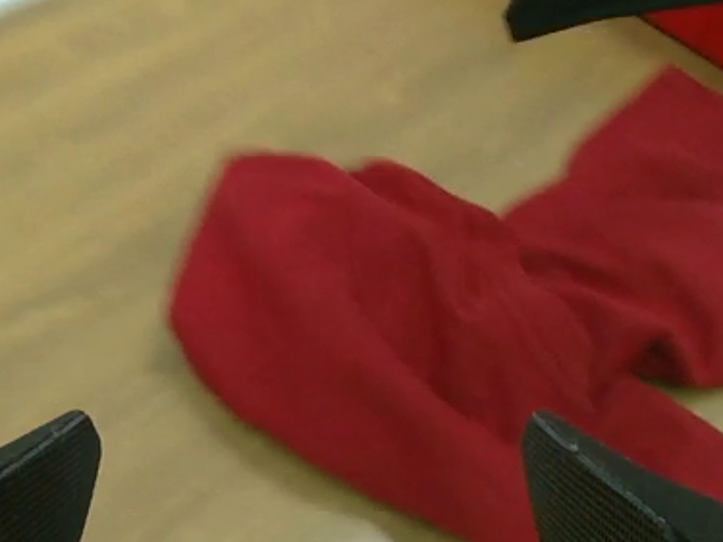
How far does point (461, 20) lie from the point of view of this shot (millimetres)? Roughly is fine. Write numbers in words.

Five hundred eighty millimetres

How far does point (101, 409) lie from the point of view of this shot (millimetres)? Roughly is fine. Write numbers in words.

Three hundred sixty-two millimetres

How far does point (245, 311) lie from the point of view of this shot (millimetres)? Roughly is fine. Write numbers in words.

Three hundred fifty-eight millimetres

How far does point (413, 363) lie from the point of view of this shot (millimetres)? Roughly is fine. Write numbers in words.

Three hundred forty-three millimetres

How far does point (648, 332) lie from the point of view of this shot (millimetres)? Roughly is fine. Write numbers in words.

Three hundred seventy millimetres

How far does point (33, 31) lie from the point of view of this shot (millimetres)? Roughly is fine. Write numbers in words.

Five hundred twenty-three millimetres

